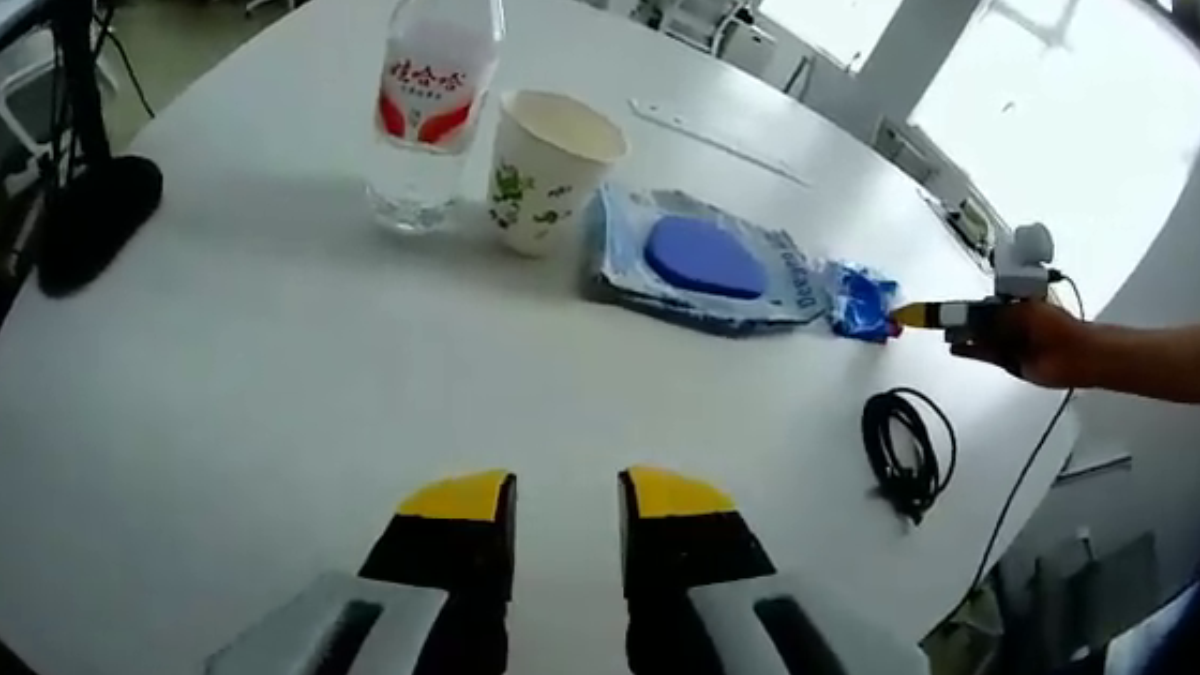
### With only rightward moves allowed in the camera's view, which of the blue disc or the bottle at pixel (448, 20) should be moved to close the gap between them?
the bottle

### If the image were flipped so that left becomes right, which side of the blue disc would the bottle at pixel (448, 20) be on, right or left?
right

### Ranked by vertical place in the image, with rank 1 nearest the top edge, which of the blue disc or the bottle at pixel (448, 20) has the higher-numbered rank?
the blue disc

### Suppose the picture is drawn on a screen starting at its top row. Which shows up first, the paper cup or the bottle at pixel (448, 20)?
the bottle

### Is the sign of range_to(the paper cup) minus range_to(the blue disc) negative or positive?
negative

### Suppose the lens is sharp at the distance of the bottle at pixel (448, 20). Is the blue disc blurry from being behind the focus or in front of the focus?
behind the focus

